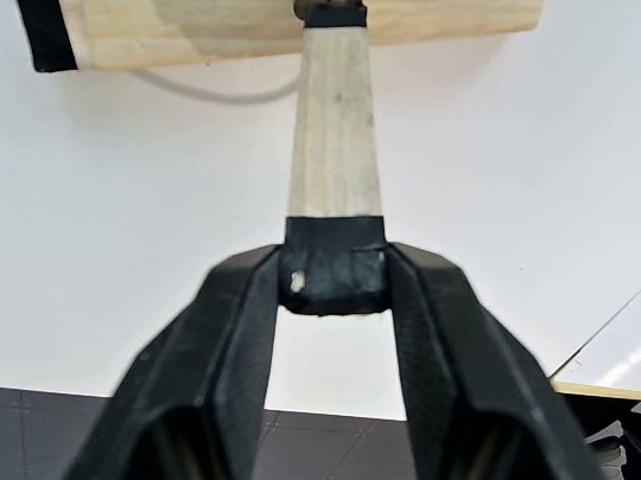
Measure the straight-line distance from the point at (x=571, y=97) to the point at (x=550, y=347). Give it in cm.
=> 26.1 cm
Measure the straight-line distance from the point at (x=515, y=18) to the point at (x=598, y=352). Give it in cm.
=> 38.3 cm
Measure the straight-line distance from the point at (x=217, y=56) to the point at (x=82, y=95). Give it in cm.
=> 7.4 cm
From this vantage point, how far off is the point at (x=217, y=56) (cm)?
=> 16.2 cm
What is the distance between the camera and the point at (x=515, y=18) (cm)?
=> 16.6 cm
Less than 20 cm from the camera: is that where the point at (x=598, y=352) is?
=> No
